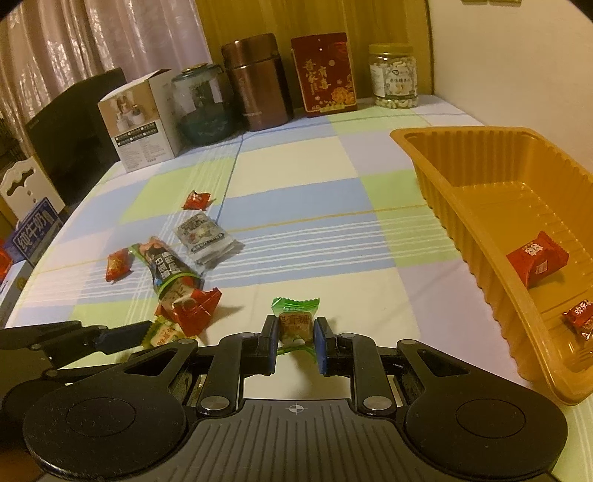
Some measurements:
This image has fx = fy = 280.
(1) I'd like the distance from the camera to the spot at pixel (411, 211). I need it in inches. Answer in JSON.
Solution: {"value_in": 10.0}
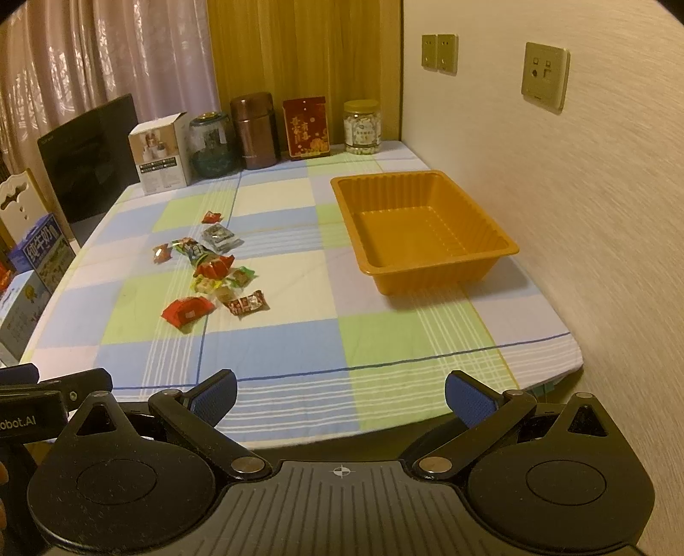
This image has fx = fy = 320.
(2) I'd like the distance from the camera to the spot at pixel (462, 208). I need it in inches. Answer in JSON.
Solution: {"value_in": 18.7}
